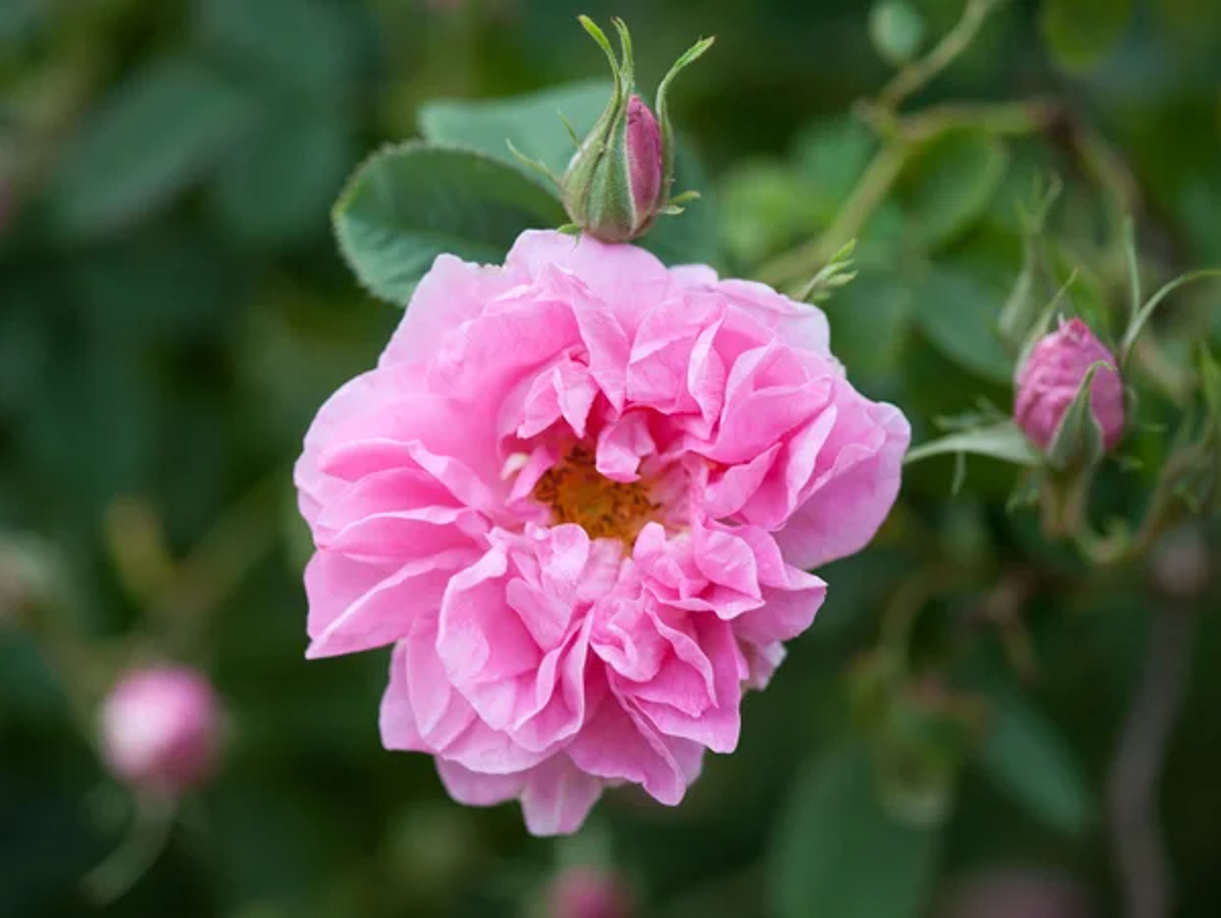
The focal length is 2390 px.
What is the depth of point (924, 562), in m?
0.37
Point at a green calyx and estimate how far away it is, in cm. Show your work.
Pixel: (613, 153)
Endpoints: (609, 241), (625, 25)
Size in pixels = √((625 - 609)² + (241 - 25)²) = 217 px
Actual size ≈ 2.4 cm
Distance from the camera = focal length · actual size / size in pixels = 2390 · 2.4 / 217 = 26.4 cm
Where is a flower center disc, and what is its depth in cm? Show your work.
Pixel: (595, 499)
Endpoints: (542, 477), (648, 522)
Size in pixels = √((648 - 542)² + (522 - 477)²) = 115 px
Actual size ≈ 1.4 cm
Distance from the camera = focal length · actual size / size in pixels = 2390 · 1.4 / 115 = 29.1 cm
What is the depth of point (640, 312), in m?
0.27
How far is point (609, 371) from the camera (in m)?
0.27
